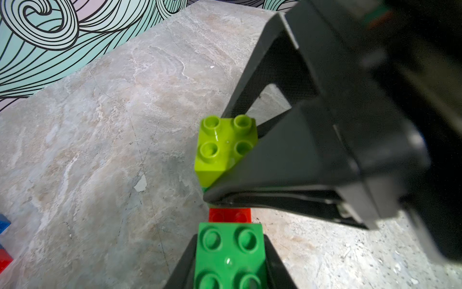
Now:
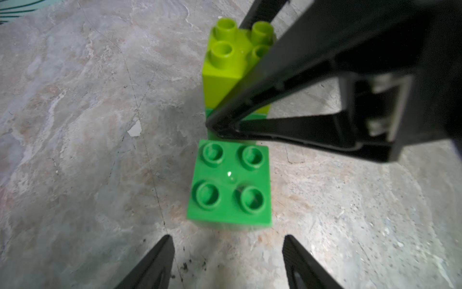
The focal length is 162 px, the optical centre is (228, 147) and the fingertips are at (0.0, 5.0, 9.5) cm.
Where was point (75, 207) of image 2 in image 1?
[87, 271]
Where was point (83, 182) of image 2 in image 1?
[94, 244]
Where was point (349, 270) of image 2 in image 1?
out of view
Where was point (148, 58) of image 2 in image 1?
[150, 114]
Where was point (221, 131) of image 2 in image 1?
[217, 203]
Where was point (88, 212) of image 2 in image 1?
[99, 276]
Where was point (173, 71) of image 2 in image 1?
[173, 123]
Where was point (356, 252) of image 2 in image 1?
out of view
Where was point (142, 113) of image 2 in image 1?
[146, 167]
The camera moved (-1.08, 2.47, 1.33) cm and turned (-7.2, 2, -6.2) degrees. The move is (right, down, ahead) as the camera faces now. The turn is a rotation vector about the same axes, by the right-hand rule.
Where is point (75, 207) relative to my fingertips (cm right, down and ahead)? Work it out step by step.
Same point in image 1: (87, 271)
Lens distortion: small, but non-square pixels can throw off triangulation
Depth by eye ≈ 14.8 cm
Right of the camera ≈ -13.9 cm
Down from the camera ≈ 5.2 cm
From the fingertips = (right, down, depth) - fingertips = (-13.9, 5.2, 14.8) - (0.0, 5.0, 9.5) = (-13.9, 0.2, 5.3) cm
Is that point where the fingertips would close? no
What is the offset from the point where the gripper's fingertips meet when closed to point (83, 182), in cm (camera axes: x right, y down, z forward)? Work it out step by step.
Same point in image 1: (94, 244)
Lens distortion: small, but non-square pixels can throw off triangulation
Depth by eye ≈ 15.8 cm
Right of the camera ≈ -14.1 cm
Down from the camera ≈ 3.2 cm
From the fingertips = (right, down, depth) - fingertips = (-14.1, 3.2, 15.8) - (0.0, 5.0, 9.5) = (-14.1, -1.8, 6.3) cm
Is that point where the fingertips would close? no
